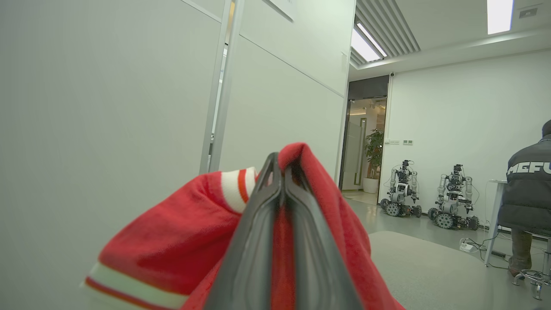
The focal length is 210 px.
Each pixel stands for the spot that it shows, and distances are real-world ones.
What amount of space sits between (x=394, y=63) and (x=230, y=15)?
388.3 cm

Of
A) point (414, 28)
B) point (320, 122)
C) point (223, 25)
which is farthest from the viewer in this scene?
point (414, 28)

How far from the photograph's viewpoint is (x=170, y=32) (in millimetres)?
719

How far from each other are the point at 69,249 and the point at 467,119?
15.102 ft

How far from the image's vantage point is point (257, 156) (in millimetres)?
1026

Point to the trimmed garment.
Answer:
[172, 241]

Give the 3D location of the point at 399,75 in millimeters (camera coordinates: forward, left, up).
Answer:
(4104, -2437, 1443)

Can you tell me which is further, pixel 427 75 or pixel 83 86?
pixel 427 75

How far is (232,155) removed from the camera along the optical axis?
0.930 metres

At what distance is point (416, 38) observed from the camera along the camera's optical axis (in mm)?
3116

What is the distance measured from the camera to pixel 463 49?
3083 millimetres

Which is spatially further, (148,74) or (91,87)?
(148,74)

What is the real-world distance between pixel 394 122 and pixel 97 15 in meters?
4.503

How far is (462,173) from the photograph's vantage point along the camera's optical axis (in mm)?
3204

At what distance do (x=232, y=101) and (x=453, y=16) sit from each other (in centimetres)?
327.2

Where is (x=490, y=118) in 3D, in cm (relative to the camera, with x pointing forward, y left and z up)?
(305.5, -326.6, 46.2)

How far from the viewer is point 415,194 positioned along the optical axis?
3574mm

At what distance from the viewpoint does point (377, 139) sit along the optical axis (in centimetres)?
463.5
